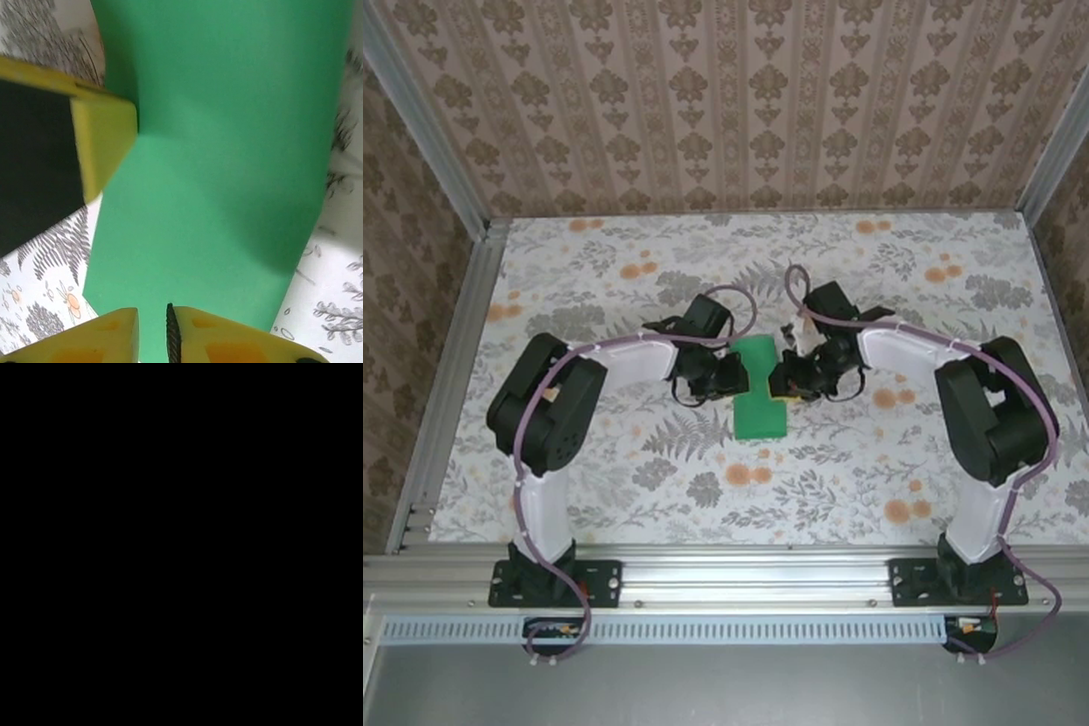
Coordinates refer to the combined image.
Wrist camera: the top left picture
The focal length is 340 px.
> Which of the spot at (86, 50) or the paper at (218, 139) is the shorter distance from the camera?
The paper at (218, 139).
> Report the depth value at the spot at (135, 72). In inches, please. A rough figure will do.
5 inches.
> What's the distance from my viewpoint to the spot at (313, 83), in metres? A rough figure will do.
0.09 metres.
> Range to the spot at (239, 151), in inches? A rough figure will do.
4 inches.
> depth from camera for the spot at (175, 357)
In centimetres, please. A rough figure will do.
8 centimetres.
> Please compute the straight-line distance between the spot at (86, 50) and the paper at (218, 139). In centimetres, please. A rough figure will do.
7 centimetres.
